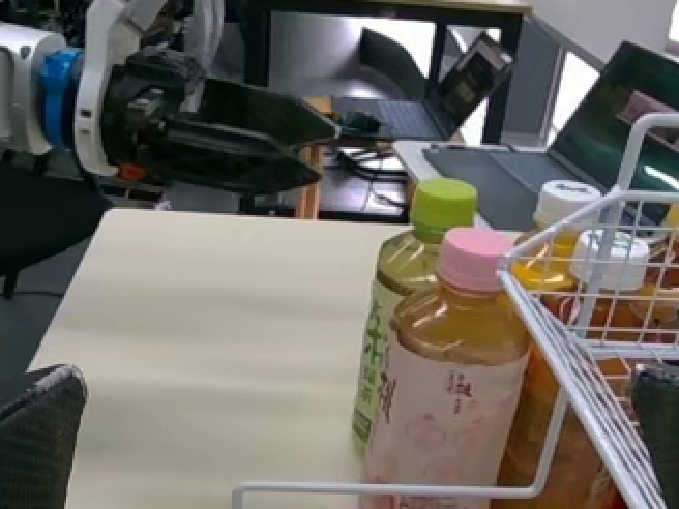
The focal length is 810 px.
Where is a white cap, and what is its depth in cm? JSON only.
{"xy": [626, 278], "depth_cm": 34.6}
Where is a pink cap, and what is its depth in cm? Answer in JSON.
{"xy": [475, 249], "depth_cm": 34.0}
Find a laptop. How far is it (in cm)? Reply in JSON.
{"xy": [530, 166], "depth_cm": 135.0}
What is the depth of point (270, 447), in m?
0.450
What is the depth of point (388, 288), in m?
0.400
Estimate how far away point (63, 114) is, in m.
0.395
